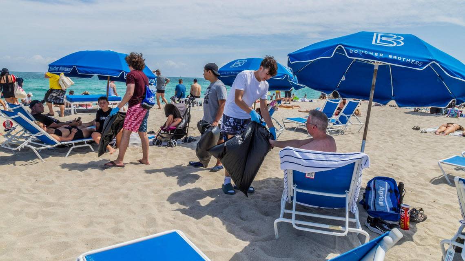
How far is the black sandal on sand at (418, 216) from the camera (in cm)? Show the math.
Edge pixels: (409, 215), (427, 215)
Physical size ≈ 19.3 cm
Size in the image = 427 - 409 = 18 px
Focal length ≈ 310 px
Distance = focal length * physical size / size in the image = 310 * 19.3 / 18 = 332.4 cm
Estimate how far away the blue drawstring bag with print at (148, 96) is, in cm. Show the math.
Edge pixels: (148, 86), (142, 107)
Physical size ≈ 32.3 cm
Size in the image = sqrt((148 - 142)^2 + (107 - 86)^2) = 22 px
Distance = focal length * physical size / size in the image = 310 * 32.3 / 22 = 455.1 cm
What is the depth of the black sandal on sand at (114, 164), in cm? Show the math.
Edge pixels: (104, 164), (124, 165)
Physical size ≈ 30.6 cm
Size in the image = sqrt((124 - 104)^2 + (165 - 164)^2) = 20 px
Distance = focal length * physical size / size in the image = 310 * 30.6 / 20 = 474.3 cm
